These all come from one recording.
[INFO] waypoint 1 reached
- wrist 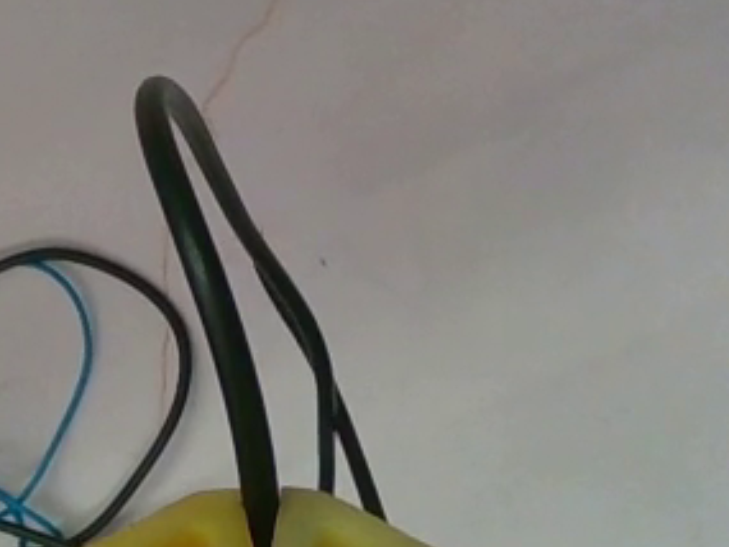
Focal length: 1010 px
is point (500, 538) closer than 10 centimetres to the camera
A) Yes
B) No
B) No
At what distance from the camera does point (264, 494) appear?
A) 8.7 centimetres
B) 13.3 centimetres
A) 8.7 centimetres
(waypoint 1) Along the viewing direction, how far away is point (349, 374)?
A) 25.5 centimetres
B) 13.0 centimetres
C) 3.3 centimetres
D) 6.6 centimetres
A) 25.5 centimetres
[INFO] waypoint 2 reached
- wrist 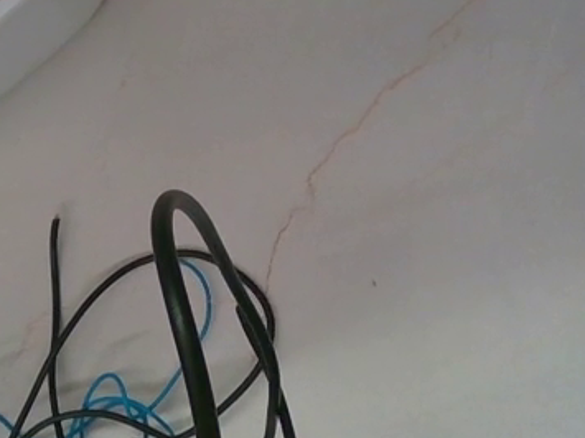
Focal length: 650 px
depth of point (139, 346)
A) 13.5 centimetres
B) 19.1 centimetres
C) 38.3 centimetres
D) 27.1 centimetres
D) 27.1 centimetres
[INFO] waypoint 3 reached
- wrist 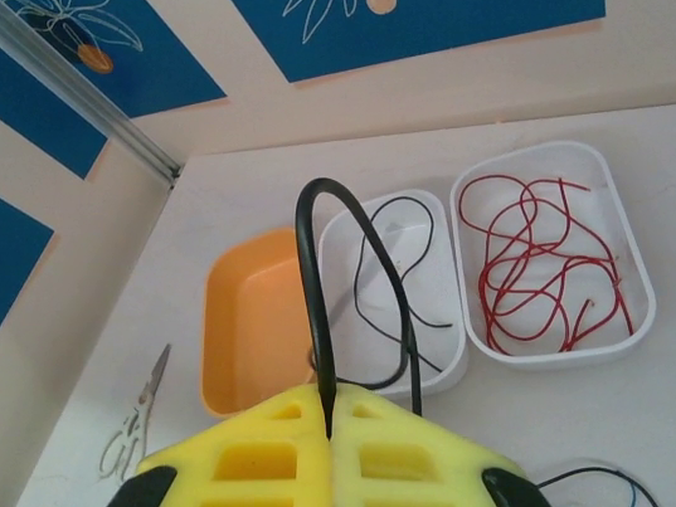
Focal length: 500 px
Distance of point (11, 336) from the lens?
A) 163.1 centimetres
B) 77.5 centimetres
B) 77.5 centimetres
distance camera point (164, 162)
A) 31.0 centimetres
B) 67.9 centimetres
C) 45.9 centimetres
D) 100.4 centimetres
D) 100.4 centimetres
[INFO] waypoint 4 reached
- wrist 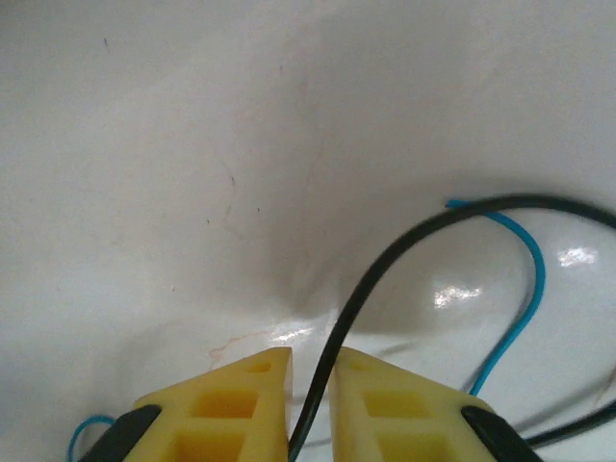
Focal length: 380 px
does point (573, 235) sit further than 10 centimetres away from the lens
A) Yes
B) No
B) No
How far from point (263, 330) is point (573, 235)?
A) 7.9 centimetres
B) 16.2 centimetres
A) 7.9 centimetres
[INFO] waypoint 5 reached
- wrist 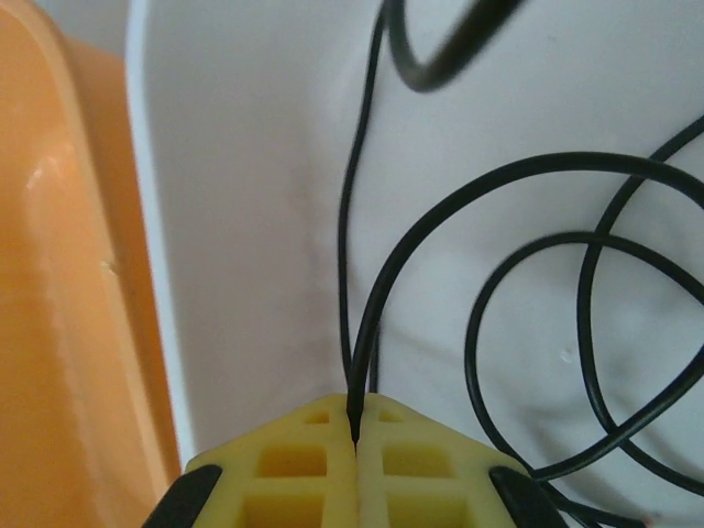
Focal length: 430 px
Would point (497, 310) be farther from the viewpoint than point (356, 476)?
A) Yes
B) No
A) Yes
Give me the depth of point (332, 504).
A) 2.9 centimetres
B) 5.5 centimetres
B) 5.5 centimetres
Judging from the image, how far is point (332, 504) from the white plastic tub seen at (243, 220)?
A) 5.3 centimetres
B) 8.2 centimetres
B) 8.2 centimetres
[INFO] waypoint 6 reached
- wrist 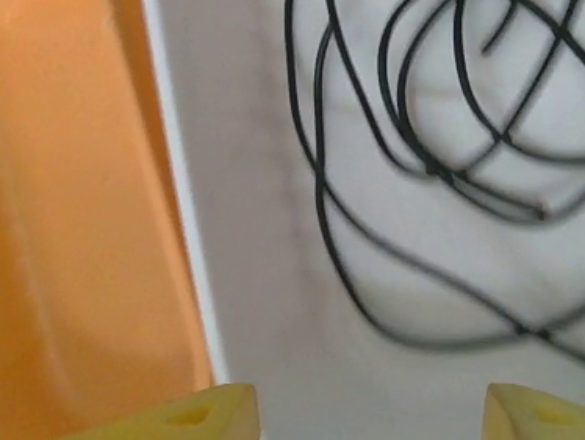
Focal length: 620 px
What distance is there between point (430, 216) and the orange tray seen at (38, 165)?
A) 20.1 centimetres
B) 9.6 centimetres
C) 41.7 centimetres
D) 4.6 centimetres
A) 20.1 centimetres
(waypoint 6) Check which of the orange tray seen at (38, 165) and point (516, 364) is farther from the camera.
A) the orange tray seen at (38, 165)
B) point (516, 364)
A) the orange tray seen at (38, 165)
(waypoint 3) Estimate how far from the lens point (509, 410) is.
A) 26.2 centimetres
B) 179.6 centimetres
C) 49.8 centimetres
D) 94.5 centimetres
C) 49.8 centimetres
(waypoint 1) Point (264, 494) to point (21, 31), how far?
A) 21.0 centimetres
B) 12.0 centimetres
A) 21.0 centimetres
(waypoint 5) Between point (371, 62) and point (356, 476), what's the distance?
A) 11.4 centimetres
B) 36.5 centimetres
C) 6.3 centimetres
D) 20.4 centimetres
A) 11.4 centimetres
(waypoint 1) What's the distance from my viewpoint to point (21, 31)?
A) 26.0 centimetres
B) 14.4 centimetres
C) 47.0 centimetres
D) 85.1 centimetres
A) 26.0 centimetres
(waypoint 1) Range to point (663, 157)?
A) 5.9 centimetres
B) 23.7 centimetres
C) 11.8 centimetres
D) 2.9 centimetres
B) 23.7 centimetres
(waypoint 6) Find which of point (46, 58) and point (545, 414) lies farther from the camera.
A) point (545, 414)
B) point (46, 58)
B) point (46, 58)
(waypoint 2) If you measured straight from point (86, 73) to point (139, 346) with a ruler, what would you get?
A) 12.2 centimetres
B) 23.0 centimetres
A) 12.2 centimetres
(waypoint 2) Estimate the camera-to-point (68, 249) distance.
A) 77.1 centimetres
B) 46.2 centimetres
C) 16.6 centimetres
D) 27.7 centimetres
D) 27.7 centimetres
